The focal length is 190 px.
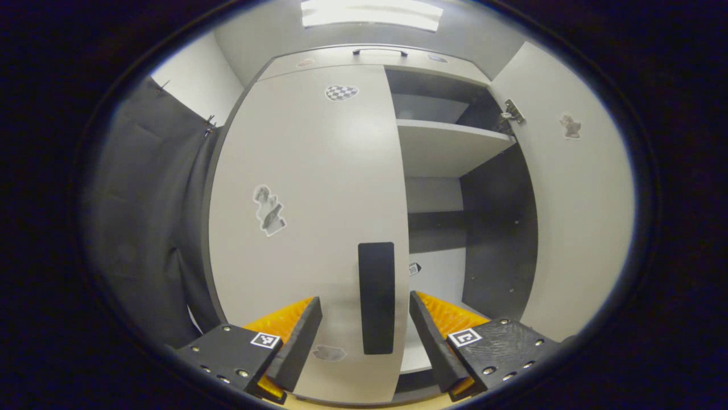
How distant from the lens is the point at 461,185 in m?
0.49

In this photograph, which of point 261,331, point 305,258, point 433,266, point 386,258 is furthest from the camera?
point 433,266

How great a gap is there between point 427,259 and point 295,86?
0.56 m

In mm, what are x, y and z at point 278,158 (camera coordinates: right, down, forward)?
(-107, -71, 204)

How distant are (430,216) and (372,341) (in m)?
0.41

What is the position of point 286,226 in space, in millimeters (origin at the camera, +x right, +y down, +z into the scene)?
(-84, 24, 187)

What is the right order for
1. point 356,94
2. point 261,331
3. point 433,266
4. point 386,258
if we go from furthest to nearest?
point 433,266 → point 356,94 → point 386,258 → point 261,331

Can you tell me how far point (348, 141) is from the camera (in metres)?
0.21

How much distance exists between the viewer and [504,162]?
289 mm

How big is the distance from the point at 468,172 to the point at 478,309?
0.44m

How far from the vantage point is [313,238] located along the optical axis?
184 millimetres

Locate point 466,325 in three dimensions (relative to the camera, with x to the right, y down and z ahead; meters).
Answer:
(0.064, 0.083, 0.076)

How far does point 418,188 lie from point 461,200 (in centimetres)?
14.2

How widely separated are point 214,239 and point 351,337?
0.23 meters

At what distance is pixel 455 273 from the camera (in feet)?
1.50

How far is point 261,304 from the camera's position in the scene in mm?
167

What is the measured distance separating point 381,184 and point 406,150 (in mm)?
188

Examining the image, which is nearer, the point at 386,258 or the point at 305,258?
the point at 386,258

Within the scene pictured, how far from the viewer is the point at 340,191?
0.19 meters

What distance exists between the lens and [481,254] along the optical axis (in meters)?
0.39

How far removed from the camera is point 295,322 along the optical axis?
0.10m

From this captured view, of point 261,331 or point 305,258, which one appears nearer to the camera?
point 261,331

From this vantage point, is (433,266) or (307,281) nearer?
(307,281)
